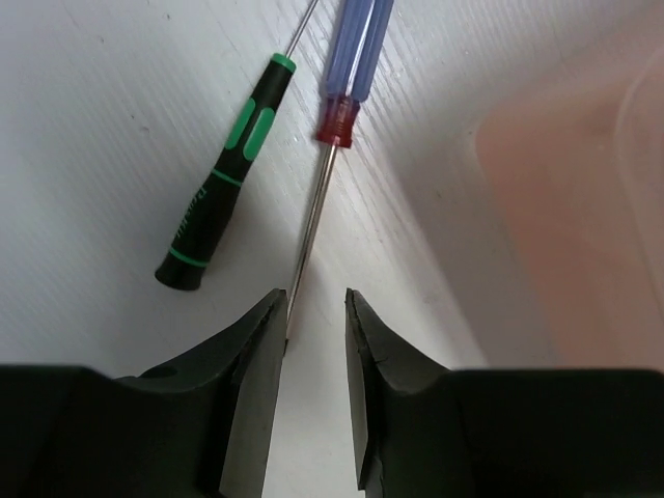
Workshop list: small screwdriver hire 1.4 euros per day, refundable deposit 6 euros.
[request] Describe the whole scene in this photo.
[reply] Two screwdrivers lie on a pale surface, one with a black and green handle and the other with a blue-purple and red handle. A translucent pinkish object, possibly a container, is on the right. The dark jaws of a gripper reach in from the bottom edge.
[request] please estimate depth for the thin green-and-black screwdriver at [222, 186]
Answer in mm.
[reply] 155
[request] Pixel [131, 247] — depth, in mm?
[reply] 170
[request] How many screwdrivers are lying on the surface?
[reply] There are two screwdrivers.
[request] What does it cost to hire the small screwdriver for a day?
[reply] 1.4 euros
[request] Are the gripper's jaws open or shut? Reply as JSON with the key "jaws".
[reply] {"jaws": "open"}
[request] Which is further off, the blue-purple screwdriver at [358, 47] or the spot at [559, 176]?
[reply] spot at [559, 176]
